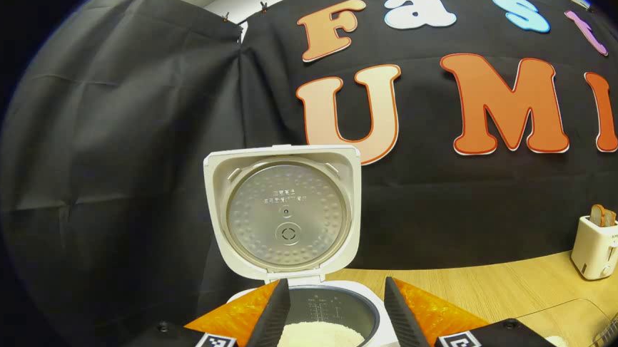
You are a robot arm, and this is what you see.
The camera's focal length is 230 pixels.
Pixel [447, 258] lies at roughly 551 mm from the camera.
In the real scene, pixel [514, 141] and pixel [346, 326] are separated by 636 mm, point to point.
The camera is separated from pixel [206, 256] by 710 mm.
From the viewpoint of this photo, pixel [248, 117] is 961 mm away.
The estimated depth of pixel [401, 28] from the camera is 559 mm.
Between pixel [297, 89] and pixel [514, 141], the greater distance from the camera belongs to pixel [297, 89].
The vector from pixel [206, 256] to pixel [297, 89] has a length of 755 mm.
In camera coordinates, pixel [346, 326] has a depth of 328 mm.
